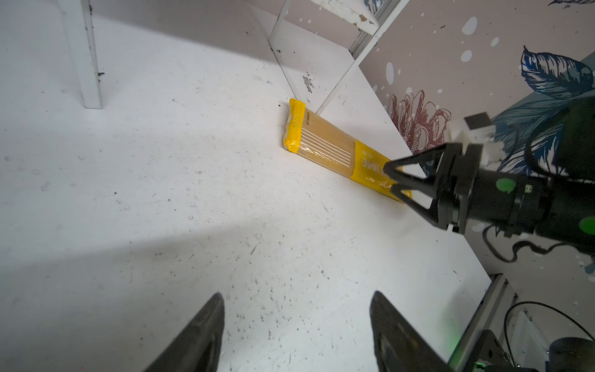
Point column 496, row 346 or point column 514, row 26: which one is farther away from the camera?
Point column 514, row 26.
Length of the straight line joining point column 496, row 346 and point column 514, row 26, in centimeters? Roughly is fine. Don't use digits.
Fifty-eight centimetres.
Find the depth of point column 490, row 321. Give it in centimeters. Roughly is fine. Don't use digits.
Thirty-seven centimetres.
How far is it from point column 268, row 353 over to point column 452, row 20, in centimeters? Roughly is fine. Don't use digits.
Seventy-four centimetres.
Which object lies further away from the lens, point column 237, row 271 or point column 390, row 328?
Point column 237, row 271.
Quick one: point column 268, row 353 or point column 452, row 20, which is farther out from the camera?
Point column 452, row 20.
